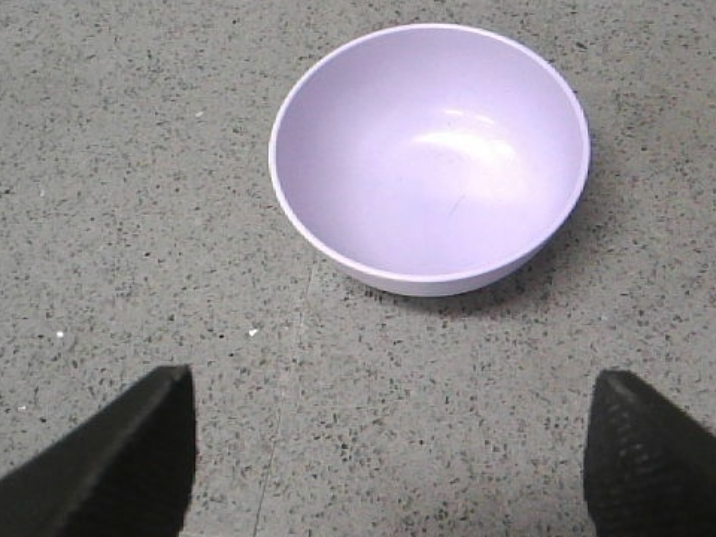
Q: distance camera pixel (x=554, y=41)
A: 40 centimetres
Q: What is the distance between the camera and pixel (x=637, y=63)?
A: 39 centimetres
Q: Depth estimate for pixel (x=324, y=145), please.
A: 35 centimetres
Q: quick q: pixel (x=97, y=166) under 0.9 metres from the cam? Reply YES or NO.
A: YES
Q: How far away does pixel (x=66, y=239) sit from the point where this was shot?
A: 38 centimetres
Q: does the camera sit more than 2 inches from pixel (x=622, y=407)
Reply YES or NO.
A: YES
